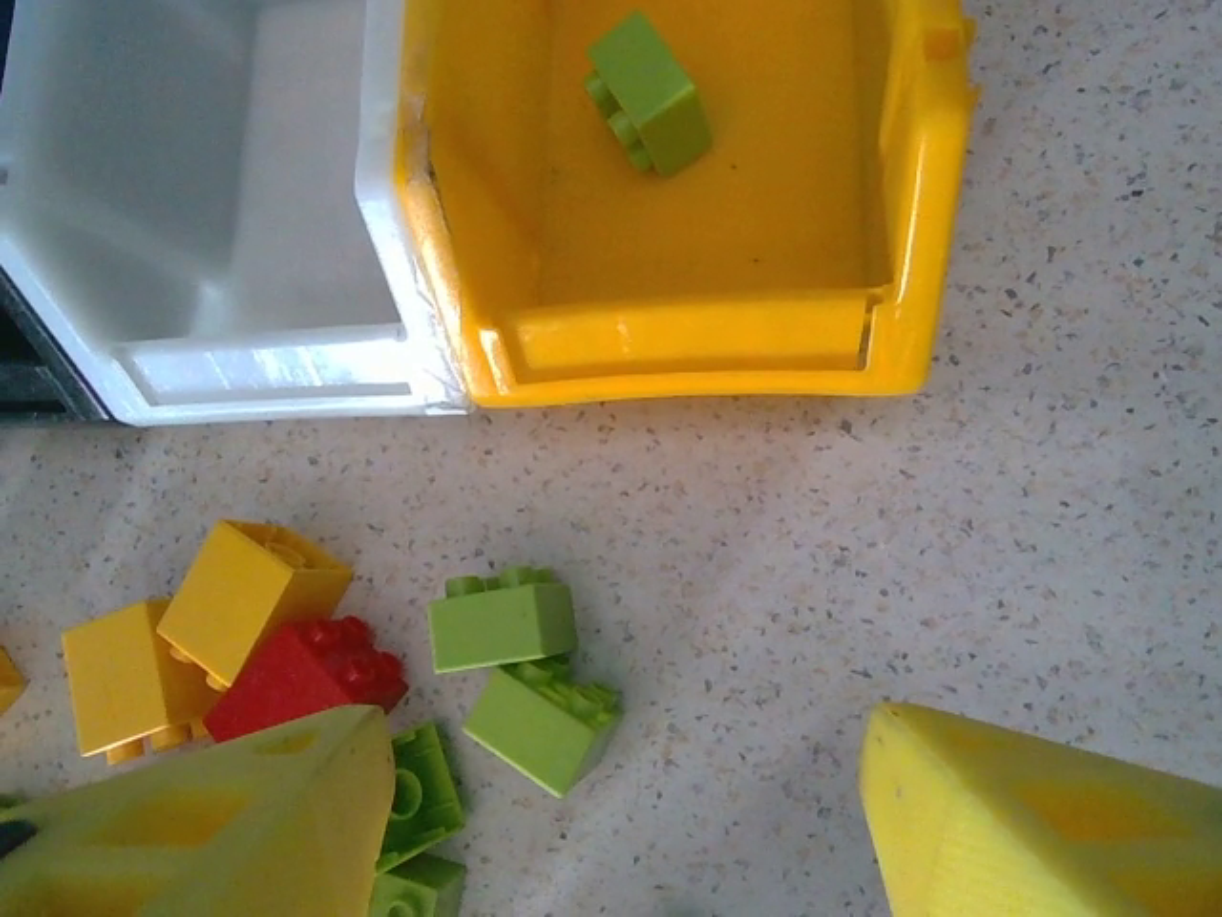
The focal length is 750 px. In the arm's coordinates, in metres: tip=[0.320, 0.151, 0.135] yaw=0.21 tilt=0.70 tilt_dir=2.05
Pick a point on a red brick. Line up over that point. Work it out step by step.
Red brick: pixel (308, 673)
Going straight down, the gripper lands at: (721, 676)
Gap right in the picture: about -0.110 m
Gap up in the picture: about 0.002 m
Picture right, in the arm's axes = (cos(yaw), sin(yaw)) = (cos(0.21), sin(0.21)) = (0.978, 0.208)
Picture up, in the arm's axes = (-sin(yaw), cos(yaw)) = (-0.208, 0.978)
Move = gap right * picture right + gap up * picture up = -0.110 * (0.978, 0.208) + 0.002 * (-0.208, 0.978) = (-0.108, -0.021) m
Goal = tip + move = (0.320, 0.151) + (-0.108, -0.021) = (0.212, 0.130) m
Distance to move = sqrt((-0.108)^2 + (-0.021)^2) = 0.110 m
Lined up before the move (within 0.02 m)? 0.110 >= 0.02, so no
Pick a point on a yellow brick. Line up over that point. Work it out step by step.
Yellow brick: pixel (252, 593)
Going straight down, the gripper lands at: (721, 676)
Gap right in the picture: about -0.130 m
Gap up in the picture: about 0.025 m
Picture right, in the arm's axes = (cos(yaw), sin(yaw)) = (cos(0.21), sin(0.21)) = (0.978, 0.208)
Picture up, in the arm's axes = (-sin(yaw), cos(yaw)) = (-0.208, 0.978)
Move = gap right * picture right + gap up * picture up = -0.130 * (0.978, 0.208) + 0.025 * (-0.208, 0.978) = (-0.132, -0.003) m
Goal = tip + move = (0.320, 0.151) + (-0.132, -0.003) = (0.188, 0.148) m
Distance to move = sqrt((-0.132)^2 + (-0.003)^2) = 0.132 m
Lined up before the move (within 0.02 m)? 0.132 >= 0.02, so no
